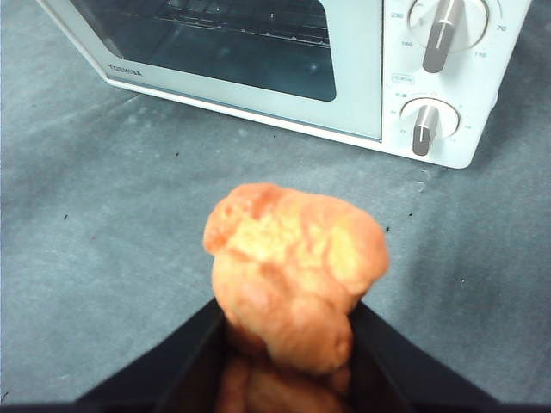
- Can you tell if the bread at (293, 275) is closer to the camera than the point at (163, 260)?
- Yes
- Depth check: is the point at (415, 183) in front of the point at (162, 14) from the camera's point of view?
- Yes
- which one closer to camera, the point at (114, 292) or the point at (507, 372)?
- The point at (507, 372)
- For the log: distance between the point at (507, 372) and the point at (415, 183)?
- Roughly 14.7 cm
- Which one is closer up, the point at (363, 352) or the point at (23, 233)?
- The point at (363, 352)
- Estimate the real-world distance between the point at (23, 233) and the bread at (293, 275).
- Roughly 37.8 cm
